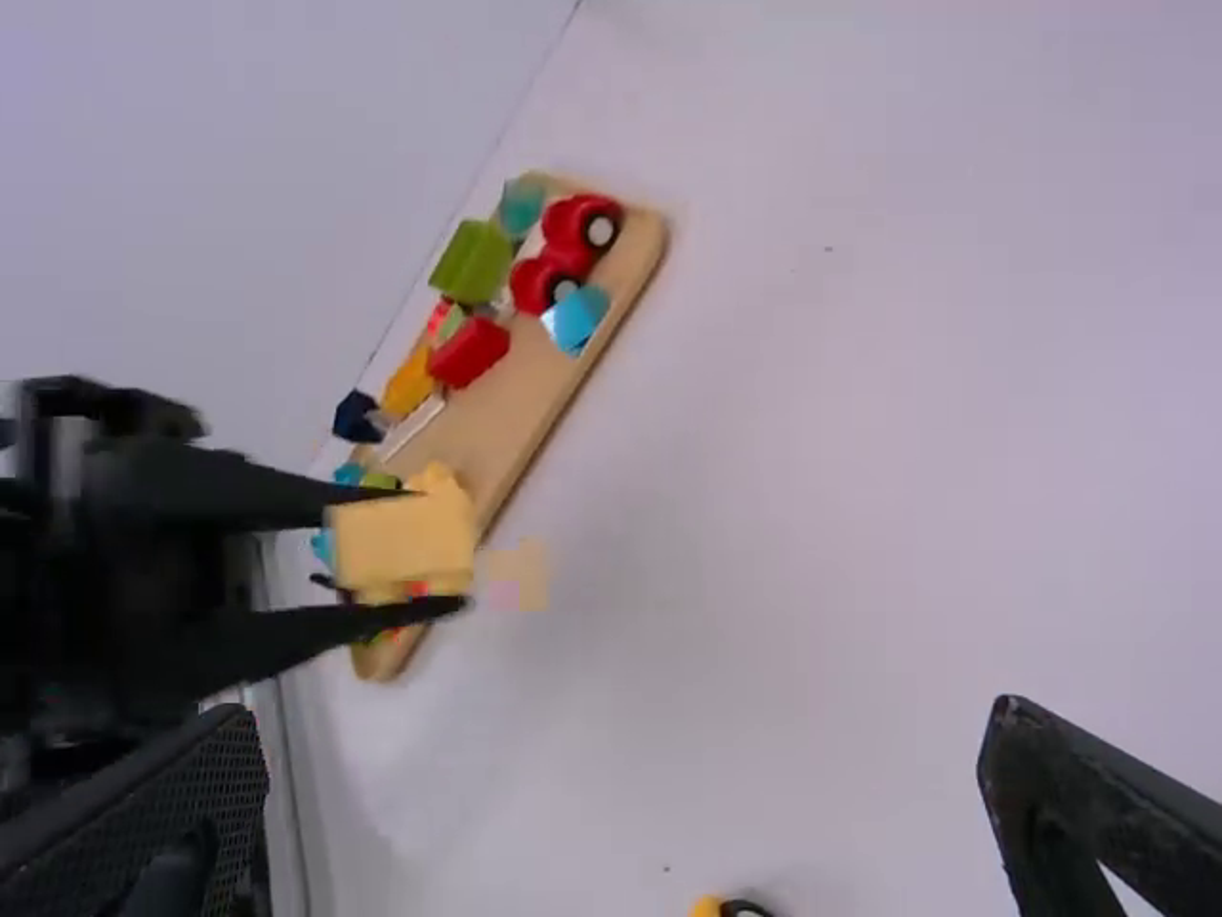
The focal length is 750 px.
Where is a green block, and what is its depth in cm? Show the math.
Pixel: (472, 268)
Opposite edges: (454, 300), (497, 226)
Apparent size = √((497 − 454)² + (300 − 226)²) = 86 px
Physical size ≈ 6.6 cm
Depth = focal length × physical size ÷ apparent size = 750 × 6.6 ÷ 86 = 57.6 cm
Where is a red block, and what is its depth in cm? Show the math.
Pixel: (478, 344)
Opposite edges: (437, 381), (500, 325)
Apparent size = √((500 − 437)² + (381 − 325)²) = 84 px
Physical size ≈ 6.8 cm
Depth = focal length × physical size ÷ apparent size = 750 × 6.8 ÷ 84 = 60.7 cm
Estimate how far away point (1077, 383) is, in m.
0.255
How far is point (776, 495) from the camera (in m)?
0.333
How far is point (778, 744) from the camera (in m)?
0.287
